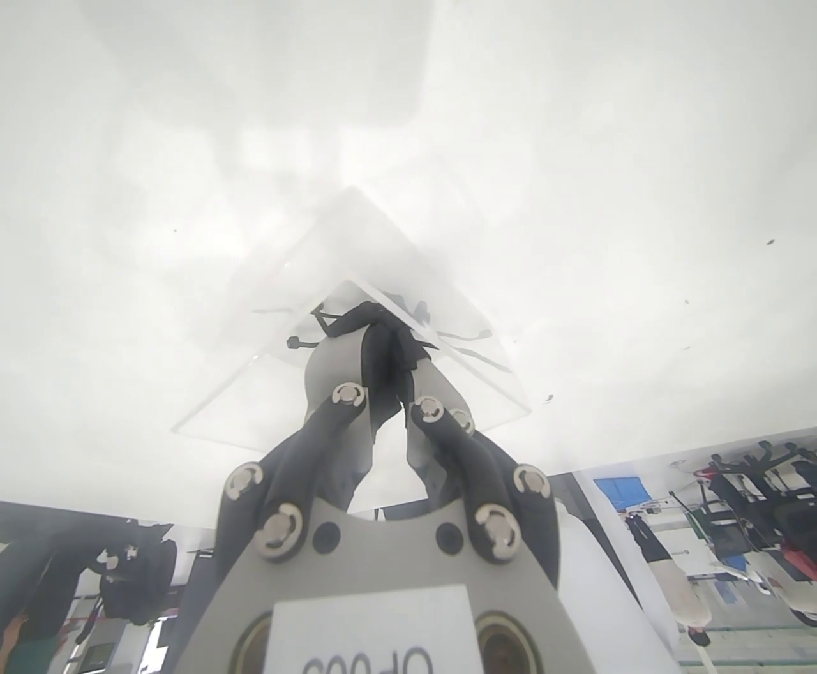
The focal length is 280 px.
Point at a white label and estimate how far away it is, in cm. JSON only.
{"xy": [404, 630], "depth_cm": 4.7}
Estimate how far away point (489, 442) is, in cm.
8.4
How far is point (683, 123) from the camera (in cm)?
8.0
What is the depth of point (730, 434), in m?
0.273
